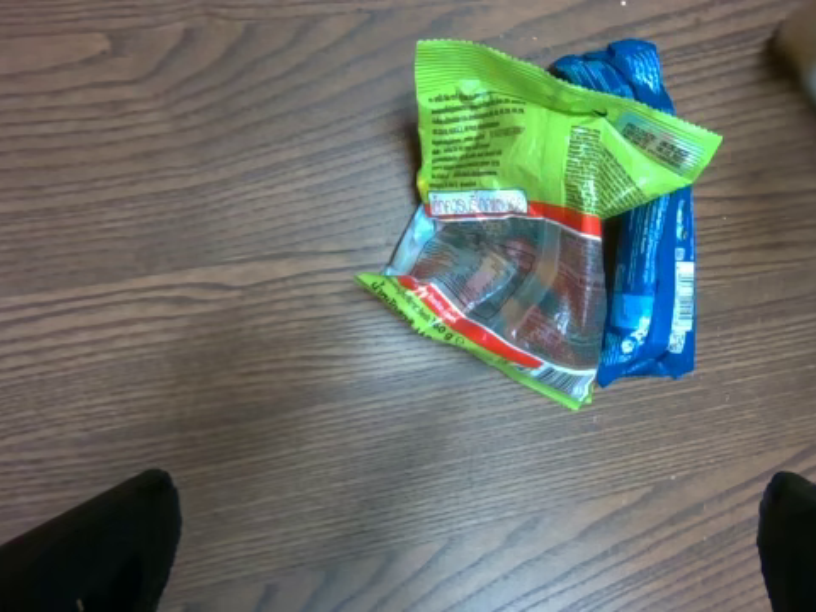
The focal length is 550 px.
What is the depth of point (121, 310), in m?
0.27
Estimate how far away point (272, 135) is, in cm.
28.3
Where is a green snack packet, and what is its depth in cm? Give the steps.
Pixel: (551, 153)
Opposite edges: (444, 340), (573, 85)
Size in the image = √((573 - 444)² + (340 - 85)²) = 286 px
Actual size ≈ 12.8 cm
Distance from the camera = focal length · actual size / size in the image = 550 · 12.8 / 286 = 24.6 cm
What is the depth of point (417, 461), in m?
0.29
